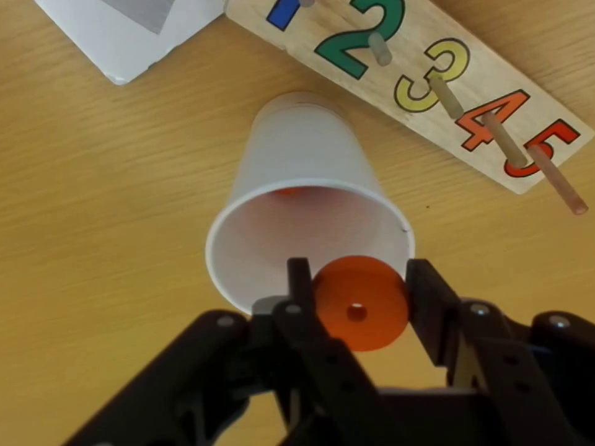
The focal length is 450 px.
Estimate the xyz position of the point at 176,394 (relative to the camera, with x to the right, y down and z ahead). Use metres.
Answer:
(-0.024, 0.035, 0.091)

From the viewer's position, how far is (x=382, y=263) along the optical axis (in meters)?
0.163

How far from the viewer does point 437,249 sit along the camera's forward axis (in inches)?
13.28

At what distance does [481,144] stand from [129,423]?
0.244 metres

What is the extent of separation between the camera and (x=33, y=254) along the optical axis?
329 mm

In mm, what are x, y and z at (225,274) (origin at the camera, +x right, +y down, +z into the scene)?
(-33, 24, 207)

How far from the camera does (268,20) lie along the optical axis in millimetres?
206

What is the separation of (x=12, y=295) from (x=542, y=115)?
39.3 cm

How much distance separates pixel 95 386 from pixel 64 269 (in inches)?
5.80

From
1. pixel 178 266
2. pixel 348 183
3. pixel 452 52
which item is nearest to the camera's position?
pixel 348 183

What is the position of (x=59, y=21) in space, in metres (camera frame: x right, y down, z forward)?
(-0.118, -0.100, 0.221)

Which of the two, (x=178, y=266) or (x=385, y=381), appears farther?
(x=385, y=381)

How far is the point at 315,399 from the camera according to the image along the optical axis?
0.086 m

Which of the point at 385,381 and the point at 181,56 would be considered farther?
the point at 385,381

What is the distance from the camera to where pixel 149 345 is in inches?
15.46

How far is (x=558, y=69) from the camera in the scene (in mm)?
254

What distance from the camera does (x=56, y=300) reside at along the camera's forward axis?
14.12 inches

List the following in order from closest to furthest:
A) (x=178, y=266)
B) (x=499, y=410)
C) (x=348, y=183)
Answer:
(x=499, y=410), (x=348, y=183), (x=178, y=266)

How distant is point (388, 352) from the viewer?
403 mm

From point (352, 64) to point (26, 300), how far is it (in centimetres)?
31.2

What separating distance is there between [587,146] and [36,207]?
1.172ft

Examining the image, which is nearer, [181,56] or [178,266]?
[181,56]

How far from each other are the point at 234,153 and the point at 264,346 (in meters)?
0.183
